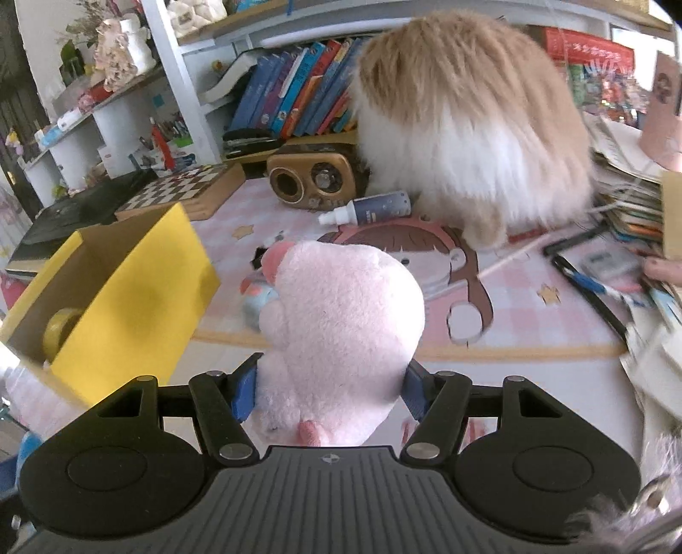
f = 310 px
How far is the spot at pixel [382, 410] from where the picture was taken? Round it. Spell it out.
Answer: eleven centimetres
Say how far the animal located at [473, 124] is from the spot at pixel [238, 317]. Round it. Spell it out.
Answer: twenty-nine centimetres
Estimate, in the real 3D scene, the distance from the pink toy located at [341, 337] to the spot at pixel [540, 260]. Round it. Spell it out.
Answer: twenty-nine centimetres
Depth to the spot at pixel [370, 115], please. Round it. Spell it out.
Answer: thirty-one centimetres
Along the viewing direction, how far away is the spot at pixel [238, 317]? Round it. Spell it out.
Answer: thirty-three centimetres
Report the depth value at the pink toy located at [341, 337]. Round it. Spell it out.
Answer: eleven centimetres
Range to the animal located at [473, 124]? Round it. Spell it out.
Answer: twenty-two centimetres
